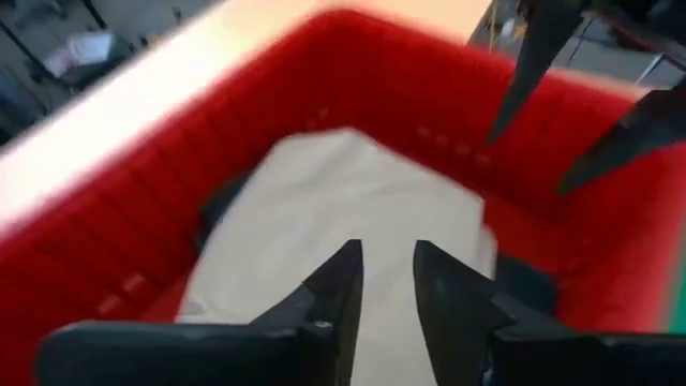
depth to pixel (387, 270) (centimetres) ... 33.2
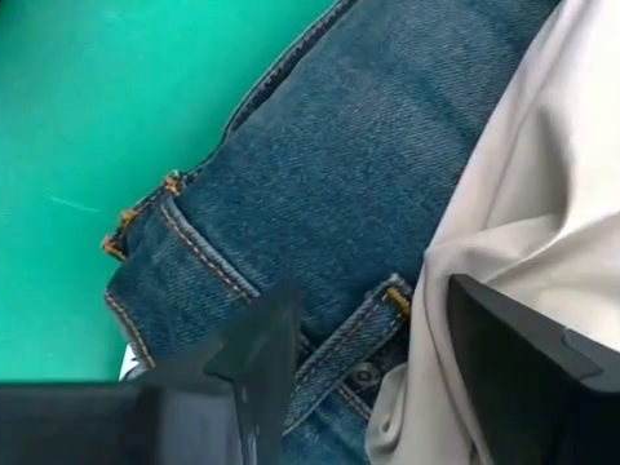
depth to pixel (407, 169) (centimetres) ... 12.0
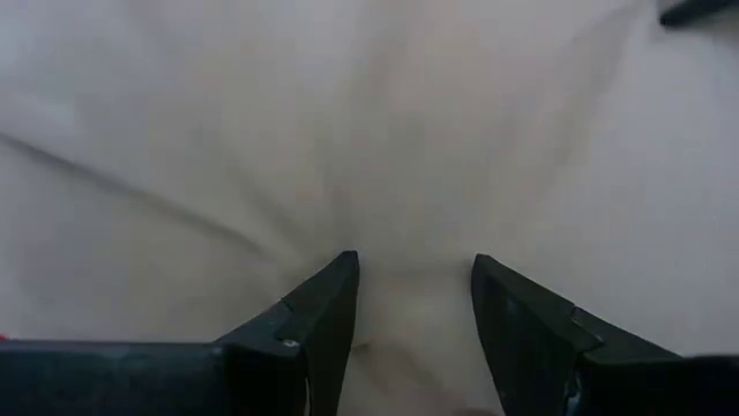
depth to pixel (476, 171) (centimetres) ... 11.6
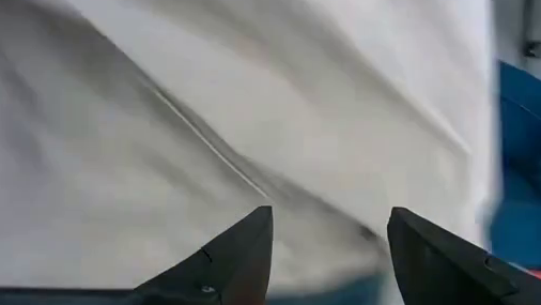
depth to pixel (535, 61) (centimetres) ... 188.7
